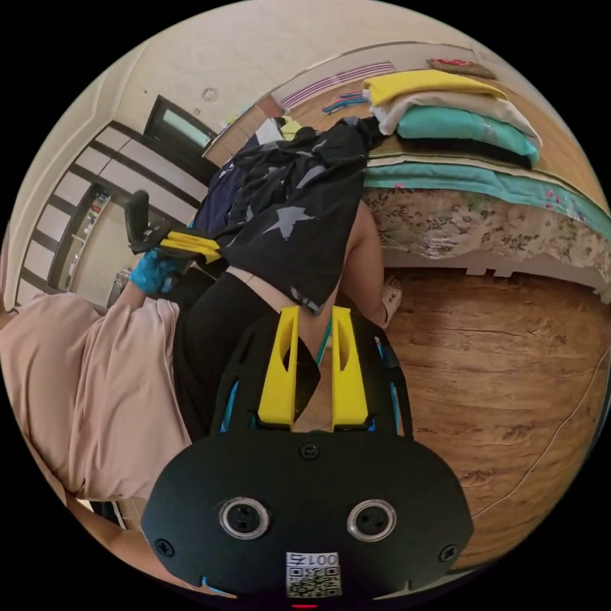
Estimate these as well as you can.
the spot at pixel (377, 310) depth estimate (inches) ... 21
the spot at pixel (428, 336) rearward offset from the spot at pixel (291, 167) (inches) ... 9
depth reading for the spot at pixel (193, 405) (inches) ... 6
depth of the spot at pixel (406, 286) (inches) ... 26
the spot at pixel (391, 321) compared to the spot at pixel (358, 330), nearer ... spot at pixel (358, 330)
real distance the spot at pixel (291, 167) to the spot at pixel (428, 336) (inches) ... 26
